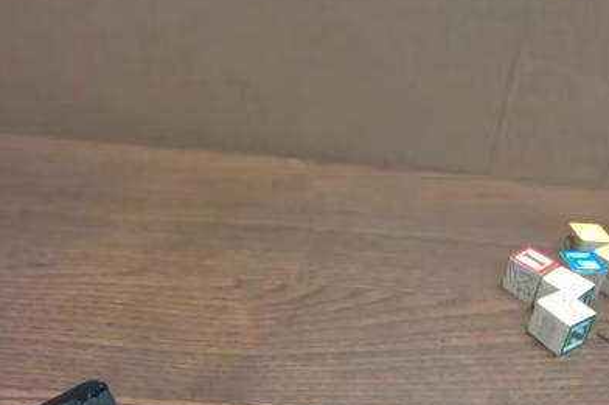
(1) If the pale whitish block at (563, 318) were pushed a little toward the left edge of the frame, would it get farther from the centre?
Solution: No.
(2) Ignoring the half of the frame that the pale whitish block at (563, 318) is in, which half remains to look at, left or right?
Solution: Left.
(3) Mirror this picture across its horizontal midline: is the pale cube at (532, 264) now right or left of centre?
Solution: Right.
